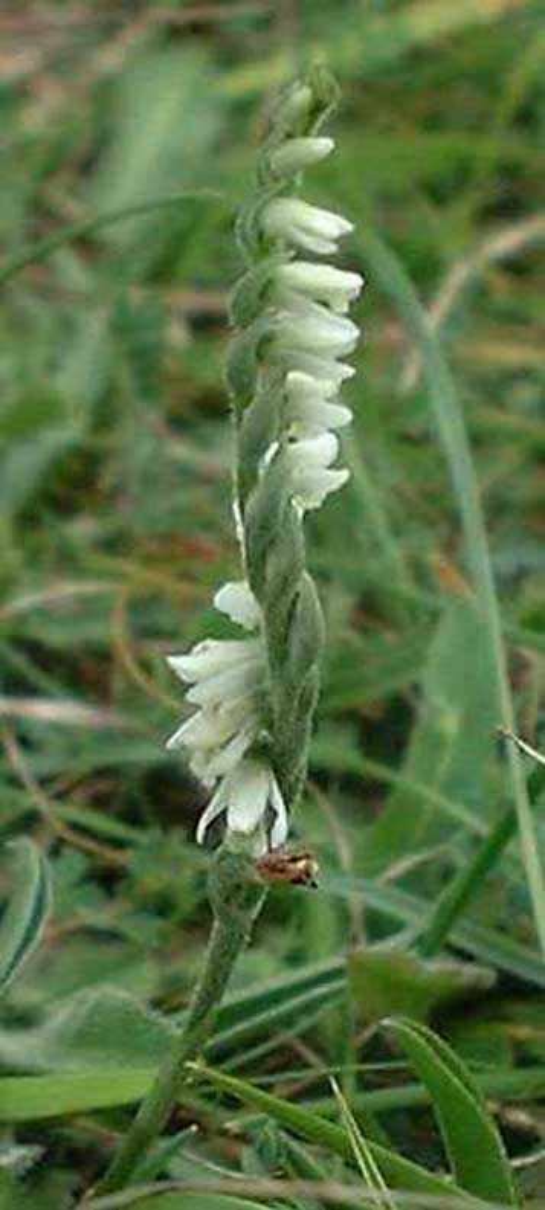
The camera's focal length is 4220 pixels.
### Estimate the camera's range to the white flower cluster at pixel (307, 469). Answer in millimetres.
About 373 millimetres.

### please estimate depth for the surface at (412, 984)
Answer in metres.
0.462 metres from the camera.

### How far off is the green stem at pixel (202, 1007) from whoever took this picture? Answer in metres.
Its depth is about 0.397 metres.

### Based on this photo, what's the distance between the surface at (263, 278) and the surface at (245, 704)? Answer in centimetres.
Somewhere around 4.0 centimetres.

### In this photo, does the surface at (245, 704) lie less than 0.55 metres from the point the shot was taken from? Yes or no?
yes

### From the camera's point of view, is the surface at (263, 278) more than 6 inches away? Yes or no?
yes

